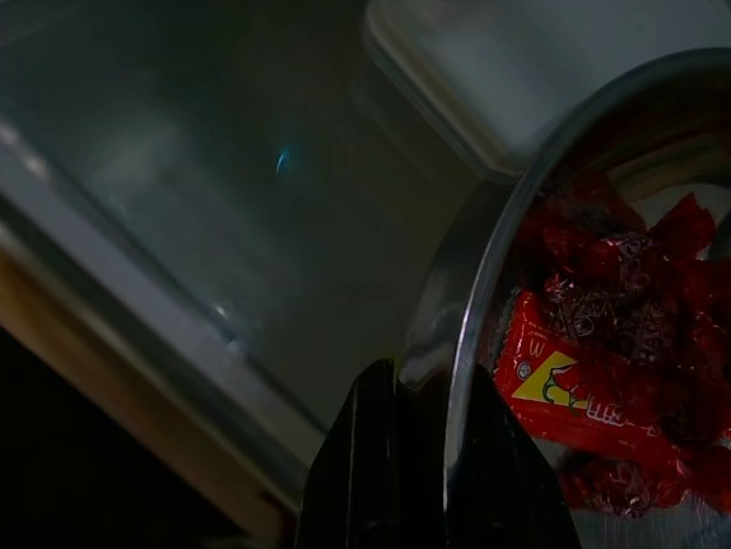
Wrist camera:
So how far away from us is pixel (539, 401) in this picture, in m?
0.136 meters
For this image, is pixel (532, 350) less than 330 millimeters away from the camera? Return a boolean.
True
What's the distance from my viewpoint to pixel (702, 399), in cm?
14.3 centimeters
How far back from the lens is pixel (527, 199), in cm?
8.1 centimeters
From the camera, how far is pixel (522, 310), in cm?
13.5 centimeters
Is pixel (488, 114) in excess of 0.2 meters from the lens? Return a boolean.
True
